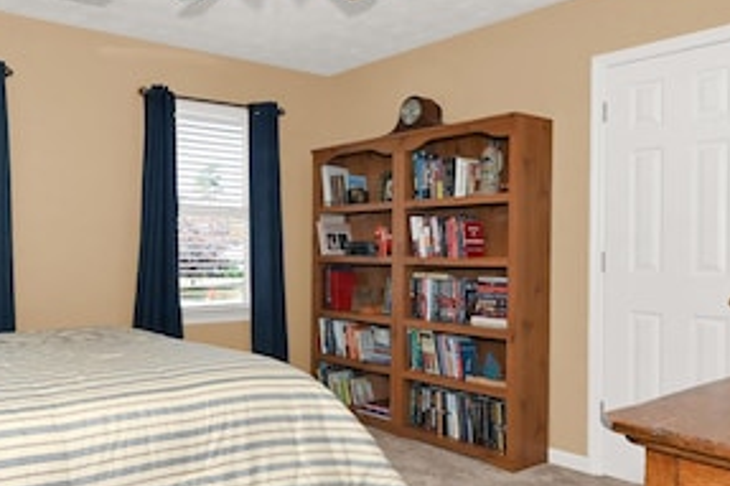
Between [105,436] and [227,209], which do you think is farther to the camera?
[227,209]

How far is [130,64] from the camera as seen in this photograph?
13.2ft

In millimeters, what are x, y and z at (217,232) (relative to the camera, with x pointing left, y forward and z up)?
(1036, 4577, 71)

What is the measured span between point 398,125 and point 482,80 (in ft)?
1.81

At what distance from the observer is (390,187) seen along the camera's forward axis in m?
4.70

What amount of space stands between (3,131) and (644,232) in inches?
131

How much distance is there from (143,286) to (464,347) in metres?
1.92

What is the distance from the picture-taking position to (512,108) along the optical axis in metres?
4.17

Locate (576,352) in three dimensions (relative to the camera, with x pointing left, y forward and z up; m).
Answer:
(-1.06, 3.97, -0.59)

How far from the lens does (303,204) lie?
5.04m

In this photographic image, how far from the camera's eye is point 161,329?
401 cm

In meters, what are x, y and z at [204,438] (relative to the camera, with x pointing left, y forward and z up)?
(0.48, 1.94, -0.58)

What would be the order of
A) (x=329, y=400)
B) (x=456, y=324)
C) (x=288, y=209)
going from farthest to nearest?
1. (x=288, y=209)
2. (x=456, y=324)
3. (x=329, y=400)

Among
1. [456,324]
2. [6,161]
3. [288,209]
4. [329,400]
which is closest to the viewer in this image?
[329,400]

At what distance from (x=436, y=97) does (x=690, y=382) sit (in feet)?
6.93

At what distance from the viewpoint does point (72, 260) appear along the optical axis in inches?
148

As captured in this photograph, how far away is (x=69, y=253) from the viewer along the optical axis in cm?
375

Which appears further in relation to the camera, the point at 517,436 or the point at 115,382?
the point at 517,436

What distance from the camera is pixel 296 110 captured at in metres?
4.99

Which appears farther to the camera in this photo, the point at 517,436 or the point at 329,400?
the point at 517,436

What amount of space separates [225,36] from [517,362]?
252 cm

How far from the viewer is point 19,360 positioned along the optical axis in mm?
2258

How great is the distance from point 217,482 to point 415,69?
3344mm
